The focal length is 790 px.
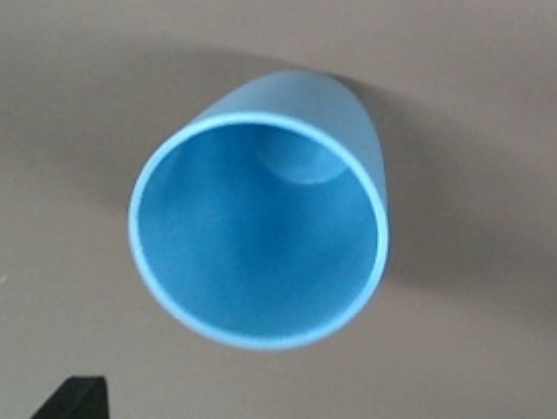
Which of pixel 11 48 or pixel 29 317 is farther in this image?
pixel 29 317

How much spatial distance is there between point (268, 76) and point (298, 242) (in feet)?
0.228

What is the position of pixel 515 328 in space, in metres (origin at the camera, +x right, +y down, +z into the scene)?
(0.109, 0.055, 0.362)

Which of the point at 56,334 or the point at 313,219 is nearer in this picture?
the point at 313,219

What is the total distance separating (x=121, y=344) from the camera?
40.0cm

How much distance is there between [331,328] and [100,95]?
0.156 m

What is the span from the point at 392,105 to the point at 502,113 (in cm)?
4.7

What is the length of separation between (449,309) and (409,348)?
28 millimetres

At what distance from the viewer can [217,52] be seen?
0.334 meters

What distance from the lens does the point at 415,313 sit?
368mm

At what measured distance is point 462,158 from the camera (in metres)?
0.334

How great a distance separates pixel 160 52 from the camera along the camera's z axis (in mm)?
338

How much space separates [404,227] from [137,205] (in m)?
0.141

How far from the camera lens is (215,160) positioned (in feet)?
1.033

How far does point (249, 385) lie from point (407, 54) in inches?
7.02

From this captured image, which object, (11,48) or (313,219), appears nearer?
(313,219)

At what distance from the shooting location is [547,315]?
0.357 meters

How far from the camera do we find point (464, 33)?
0.313 meters

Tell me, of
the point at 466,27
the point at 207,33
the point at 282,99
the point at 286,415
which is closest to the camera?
the point at 282,99

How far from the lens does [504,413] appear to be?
380 millimetres

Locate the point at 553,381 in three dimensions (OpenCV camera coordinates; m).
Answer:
(0.130, 0.081, 0.369)

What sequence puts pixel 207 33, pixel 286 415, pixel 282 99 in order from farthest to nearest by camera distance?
pixel 286 415 > pixel 207 33 > pixel 282 99

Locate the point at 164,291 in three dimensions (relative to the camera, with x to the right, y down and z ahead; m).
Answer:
(-0.035, 0.025, 0.265)
